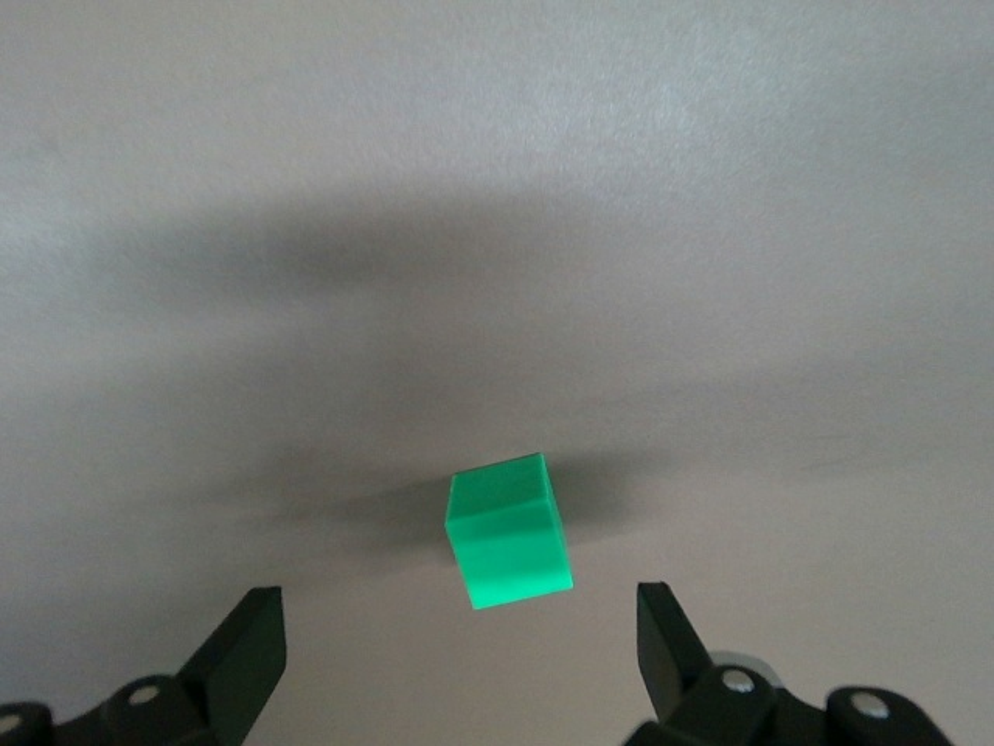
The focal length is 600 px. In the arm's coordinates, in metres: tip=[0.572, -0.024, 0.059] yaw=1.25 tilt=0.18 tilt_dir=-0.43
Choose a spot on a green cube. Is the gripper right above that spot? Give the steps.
Green cube: pixel (507, 530)
Going straight down, the gripper lands at: (467, 536)
Error right in the image ≈ 0.013 m
Error up in the image ≈ 0.002 m
Image right, in the arm's axes = (cos(yaw), sin(yaw)) = (cos(1.25), sin(1.25)) = (0.315, 0.949)
Image up, in the arm's axes = (-sin(yaw), cos(yaw)) = (-0.949, 0.315)
Move = error right × image right + error up × image up = 0.013 × (0.315, 0.949) + 0.002 × (-0.949, 0.315) = (0.002, 0.013) m
New position = tip + move = (0.572, -0.024) + (0.002, 0.013) = (0.574, -0.011) m
Length of the move = √(0.002² + 0.013²) = 0.013 m
Lined up (within 0.02 m)? 0.013 < 0.02, so yes
